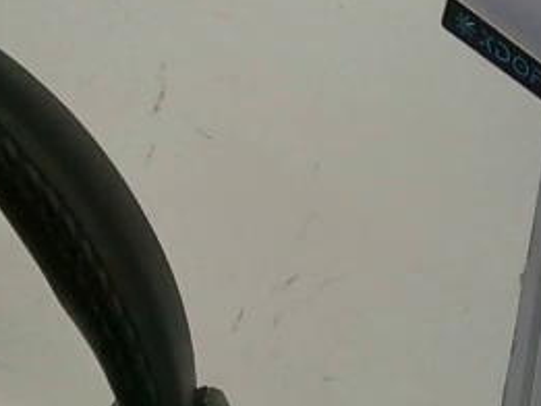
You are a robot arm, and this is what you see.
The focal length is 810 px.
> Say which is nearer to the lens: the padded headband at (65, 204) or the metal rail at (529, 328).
the padded headband
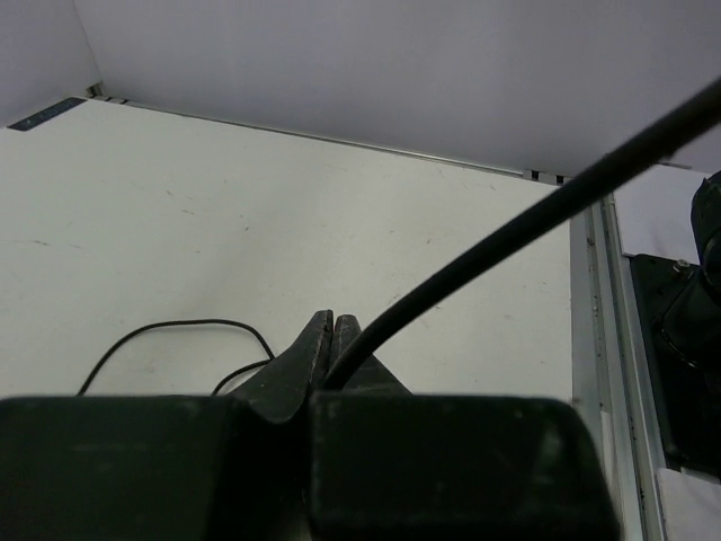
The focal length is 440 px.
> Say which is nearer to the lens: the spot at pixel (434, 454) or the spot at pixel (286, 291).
the spot at pixel (434, 454)
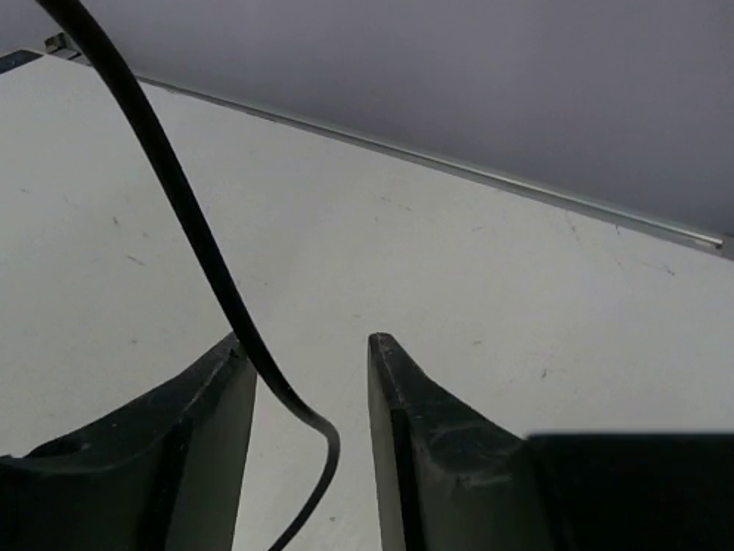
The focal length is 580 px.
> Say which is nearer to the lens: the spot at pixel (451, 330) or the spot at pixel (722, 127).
the spot at pixel (451, 330)
